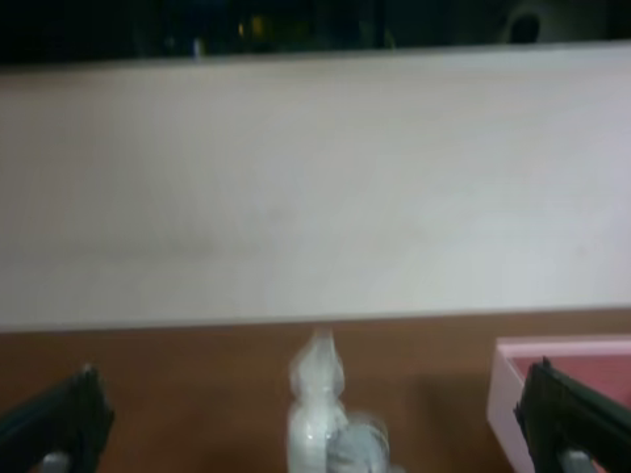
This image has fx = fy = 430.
From the wrist camera view, how far is the bottle @ (318,415) from the fingertips? Tell me briefly. Straight-line range from the fingertips to the bottle @ (318,415): 0.199 metres.
